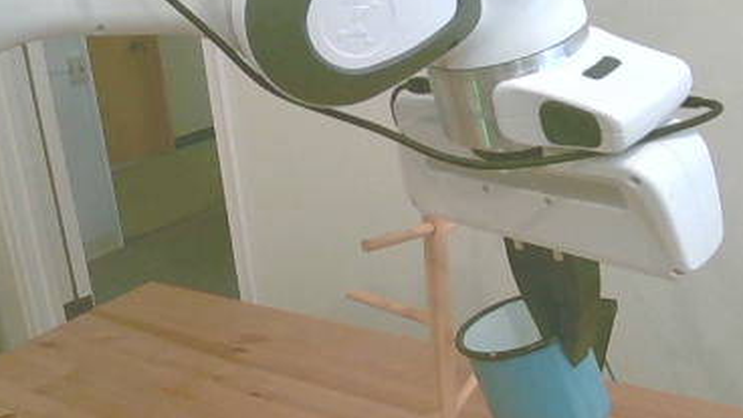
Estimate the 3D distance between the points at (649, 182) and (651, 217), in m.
0.03
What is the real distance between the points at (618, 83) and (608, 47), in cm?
3.5
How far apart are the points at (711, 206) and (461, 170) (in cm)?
14.1
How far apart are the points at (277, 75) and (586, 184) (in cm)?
17.4
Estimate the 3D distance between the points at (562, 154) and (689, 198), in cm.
6.1
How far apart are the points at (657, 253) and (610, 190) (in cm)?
3.8
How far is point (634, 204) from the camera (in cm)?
39.0
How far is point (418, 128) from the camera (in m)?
0.49
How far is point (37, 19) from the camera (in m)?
0.42
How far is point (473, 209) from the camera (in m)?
0.49
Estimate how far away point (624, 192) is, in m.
0.40
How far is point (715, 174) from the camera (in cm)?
38.4
